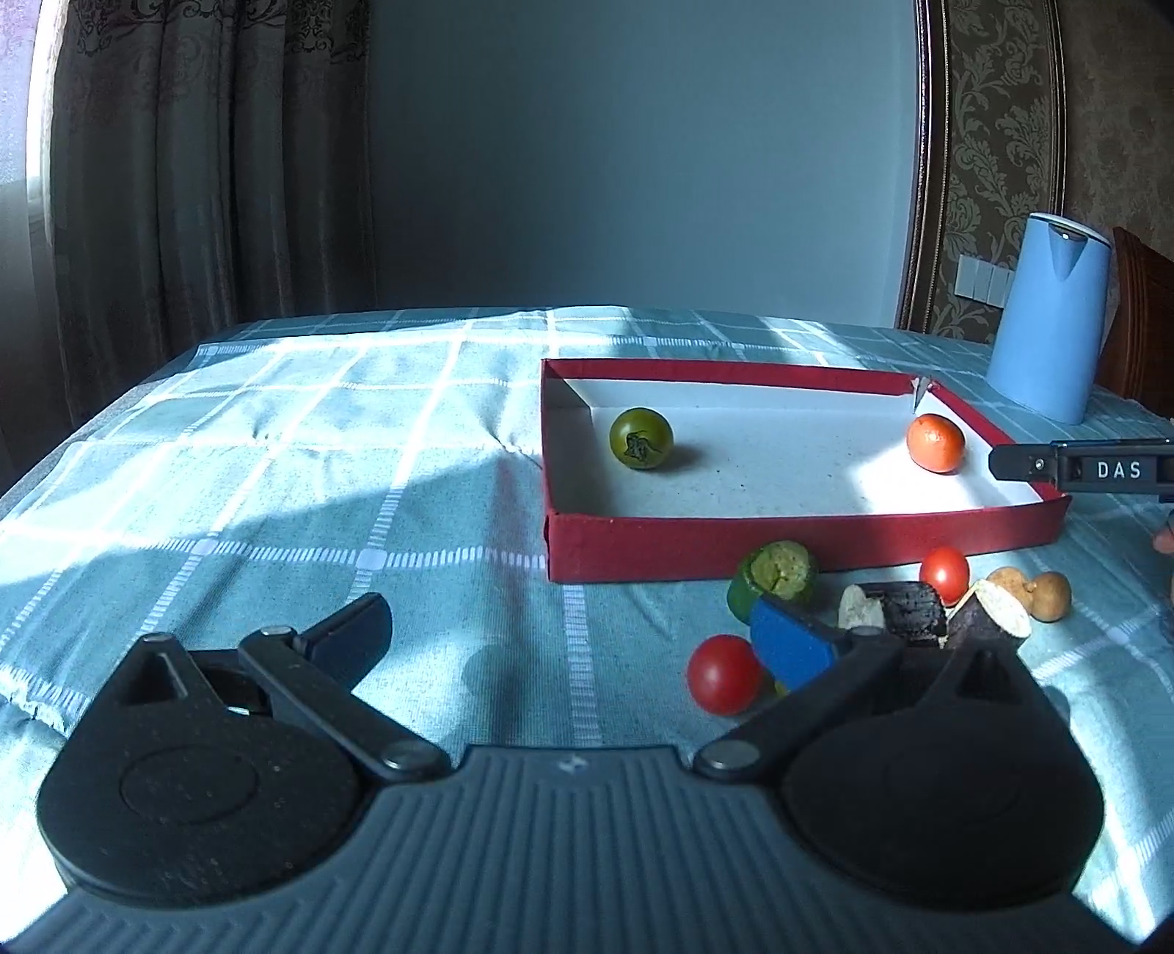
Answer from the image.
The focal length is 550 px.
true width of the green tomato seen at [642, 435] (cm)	3.4
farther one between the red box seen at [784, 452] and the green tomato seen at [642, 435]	red box
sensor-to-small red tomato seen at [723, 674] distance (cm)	15.8
